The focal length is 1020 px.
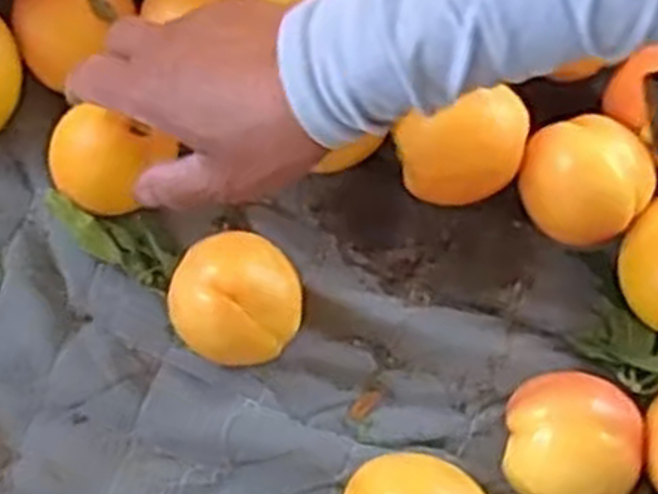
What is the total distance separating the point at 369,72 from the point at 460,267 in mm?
201

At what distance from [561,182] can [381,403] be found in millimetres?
139

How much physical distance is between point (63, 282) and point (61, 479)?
0.102m

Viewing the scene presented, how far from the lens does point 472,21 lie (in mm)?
345

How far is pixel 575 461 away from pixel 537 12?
0.724ft

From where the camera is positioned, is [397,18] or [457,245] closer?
[397,18]

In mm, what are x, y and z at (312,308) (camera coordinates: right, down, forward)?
(-9, 31, 520)

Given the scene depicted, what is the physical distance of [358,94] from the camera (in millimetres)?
362

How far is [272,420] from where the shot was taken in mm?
508

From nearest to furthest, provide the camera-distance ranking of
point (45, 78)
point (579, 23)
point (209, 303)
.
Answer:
point (579, 23), point (209, 303), point (45, 78)

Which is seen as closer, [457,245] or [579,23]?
[579,23]

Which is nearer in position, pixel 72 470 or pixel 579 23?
pixel 579 23

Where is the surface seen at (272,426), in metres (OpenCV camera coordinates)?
(-0.028, 0.089, 0.506)

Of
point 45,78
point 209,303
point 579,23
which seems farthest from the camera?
point 45,78

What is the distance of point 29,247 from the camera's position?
52.0cm

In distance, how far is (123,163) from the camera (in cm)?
49.6

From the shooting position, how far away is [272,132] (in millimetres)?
379

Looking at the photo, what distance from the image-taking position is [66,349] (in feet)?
1.687

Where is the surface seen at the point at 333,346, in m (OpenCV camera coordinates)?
(0.002, 0.051, 0.520)

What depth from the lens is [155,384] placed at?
1.663ft

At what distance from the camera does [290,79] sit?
0.368 m

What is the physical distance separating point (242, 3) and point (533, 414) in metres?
0.229

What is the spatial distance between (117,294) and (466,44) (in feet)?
0.817
